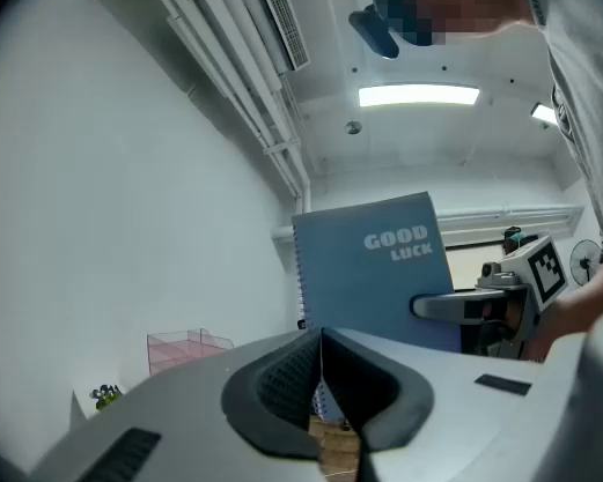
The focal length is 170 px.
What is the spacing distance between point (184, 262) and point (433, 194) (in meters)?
2.605

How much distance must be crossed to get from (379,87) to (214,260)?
183.7 cm

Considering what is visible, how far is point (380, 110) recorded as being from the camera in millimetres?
1459

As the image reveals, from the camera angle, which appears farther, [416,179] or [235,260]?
[416,179]

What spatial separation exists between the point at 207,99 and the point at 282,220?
1.575 metres

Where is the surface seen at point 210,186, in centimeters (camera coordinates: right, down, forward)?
(-67.9, -40.0, 119.9)

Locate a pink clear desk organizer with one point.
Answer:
(183, 350)

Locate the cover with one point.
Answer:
(368, 275)

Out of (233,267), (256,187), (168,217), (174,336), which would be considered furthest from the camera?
(256,187)

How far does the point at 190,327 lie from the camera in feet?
3.153

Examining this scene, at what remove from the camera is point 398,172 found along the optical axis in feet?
6.641

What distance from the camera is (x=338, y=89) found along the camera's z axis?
132.2 centimetres

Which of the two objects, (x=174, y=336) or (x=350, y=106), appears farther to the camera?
(x=350, y=106)

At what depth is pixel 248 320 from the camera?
151.5 cm

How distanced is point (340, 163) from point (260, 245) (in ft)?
4.918

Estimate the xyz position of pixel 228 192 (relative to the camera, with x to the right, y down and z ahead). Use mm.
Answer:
(-606, -401, 1380)

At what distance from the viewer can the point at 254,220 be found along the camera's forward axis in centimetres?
172.0

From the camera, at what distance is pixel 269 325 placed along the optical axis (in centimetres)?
183.3

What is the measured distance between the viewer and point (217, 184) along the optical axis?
1.262 meters
